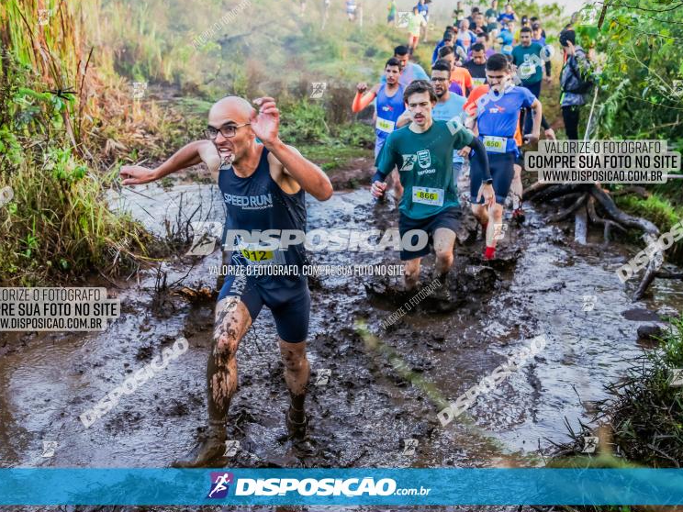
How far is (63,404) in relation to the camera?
15.4ft

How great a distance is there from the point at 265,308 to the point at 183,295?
31.8 inches

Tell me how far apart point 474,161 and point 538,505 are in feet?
14.9

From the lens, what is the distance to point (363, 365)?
5.43m

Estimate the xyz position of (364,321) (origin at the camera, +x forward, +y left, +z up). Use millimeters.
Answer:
(6238, -219, -619)

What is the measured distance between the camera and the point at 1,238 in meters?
5.74

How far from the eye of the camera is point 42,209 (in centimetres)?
616

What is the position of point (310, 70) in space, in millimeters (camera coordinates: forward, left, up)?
(18328, 858, 5165)

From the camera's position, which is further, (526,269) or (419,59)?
(419,59)

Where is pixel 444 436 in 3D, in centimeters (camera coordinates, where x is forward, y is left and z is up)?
(450, -70, -122)

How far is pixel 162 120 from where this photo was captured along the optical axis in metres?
12.1

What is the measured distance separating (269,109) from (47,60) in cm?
484

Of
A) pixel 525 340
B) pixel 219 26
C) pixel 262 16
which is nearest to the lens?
pixel 525 340

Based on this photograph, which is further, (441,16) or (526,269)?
(441,16)

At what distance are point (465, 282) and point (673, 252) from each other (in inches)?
113

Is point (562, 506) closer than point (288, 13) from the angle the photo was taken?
Yes

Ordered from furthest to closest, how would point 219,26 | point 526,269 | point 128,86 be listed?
point 219,26
point 128,86
point 526,269

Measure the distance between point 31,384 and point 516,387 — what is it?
370cm

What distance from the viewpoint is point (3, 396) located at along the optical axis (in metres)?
4.76

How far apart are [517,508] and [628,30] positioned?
3.84 m

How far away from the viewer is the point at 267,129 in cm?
338

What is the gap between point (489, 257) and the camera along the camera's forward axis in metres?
7.52

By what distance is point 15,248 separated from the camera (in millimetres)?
5935
